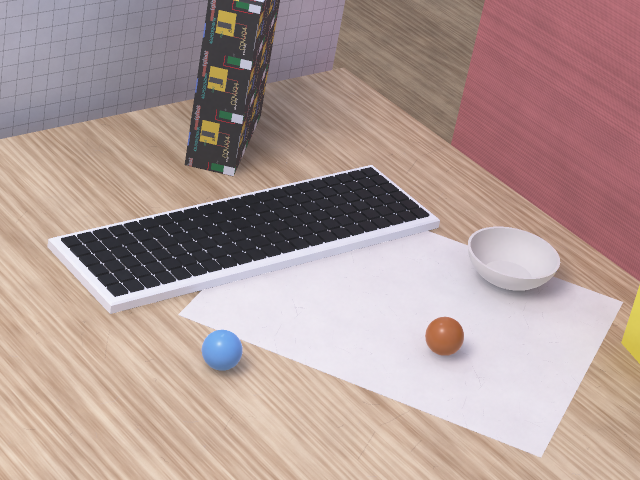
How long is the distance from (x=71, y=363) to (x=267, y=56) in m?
0.55

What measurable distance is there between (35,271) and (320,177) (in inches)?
15.24

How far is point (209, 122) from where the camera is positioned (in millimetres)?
1975

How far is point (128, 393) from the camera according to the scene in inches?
64.42

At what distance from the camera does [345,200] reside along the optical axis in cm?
197.0

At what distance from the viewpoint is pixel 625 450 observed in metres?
1.69

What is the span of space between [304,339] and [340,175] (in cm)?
31.6

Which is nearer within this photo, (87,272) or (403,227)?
(87,272)

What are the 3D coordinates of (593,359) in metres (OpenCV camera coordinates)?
(0.286, 0.125, 1.813)

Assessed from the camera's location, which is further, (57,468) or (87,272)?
(87,272)

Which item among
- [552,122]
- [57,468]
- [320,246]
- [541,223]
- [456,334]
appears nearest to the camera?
[57,468]

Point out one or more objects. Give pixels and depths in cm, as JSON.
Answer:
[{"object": "ball", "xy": [222, 350], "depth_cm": 166.5}]

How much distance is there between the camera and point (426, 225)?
196.7 cm

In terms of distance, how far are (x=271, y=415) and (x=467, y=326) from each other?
0.28 m

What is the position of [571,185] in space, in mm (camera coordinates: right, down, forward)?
(344, -74, 2368)

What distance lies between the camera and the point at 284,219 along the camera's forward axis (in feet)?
6.28

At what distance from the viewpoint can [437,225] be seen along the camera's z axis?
1.98 m

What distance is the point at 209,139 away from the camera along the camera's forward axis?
6.518ft
